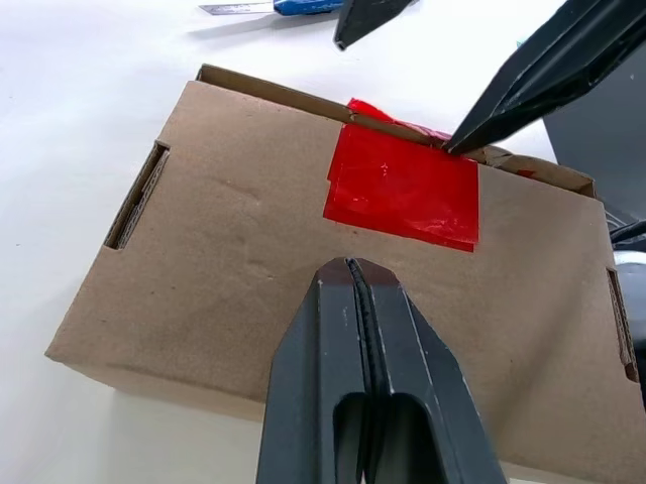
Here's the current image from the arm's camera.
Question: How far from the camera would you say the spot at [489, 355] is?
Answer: Approx. 9.9 cm

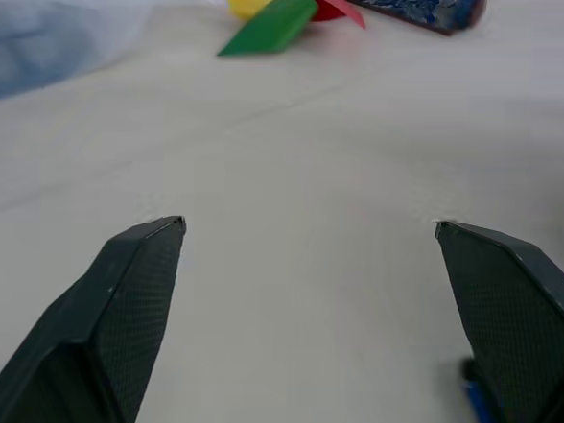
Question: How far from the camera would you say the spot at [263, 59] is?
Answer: Approx. 35.6 cm

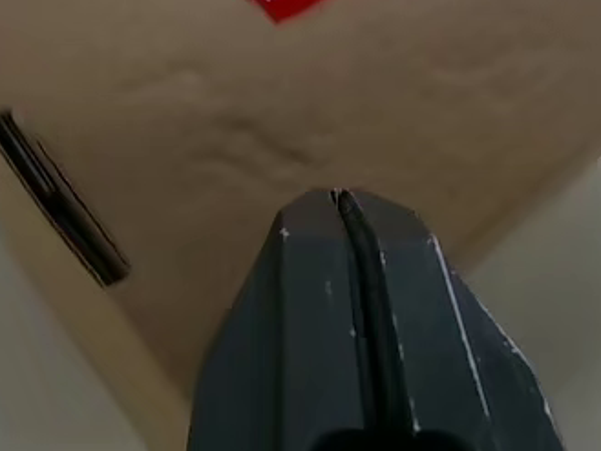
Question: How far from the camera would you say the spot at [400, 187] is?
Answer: Approx. 11.1 cm

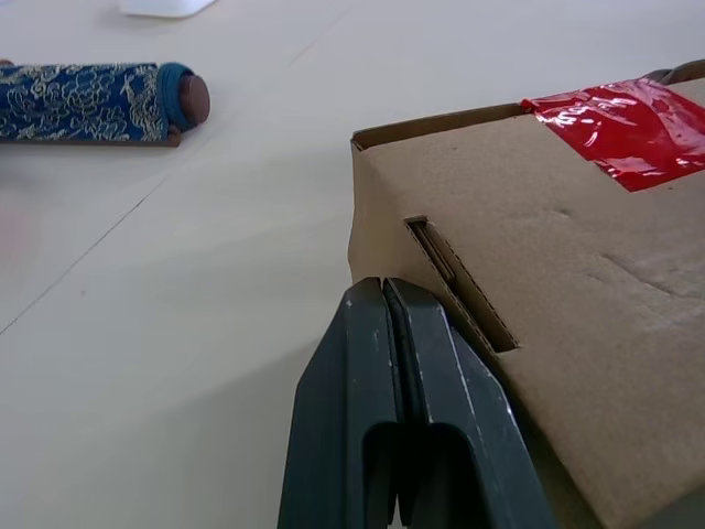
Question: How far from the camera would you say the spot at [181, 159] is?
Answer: Approx. 24.5 cm

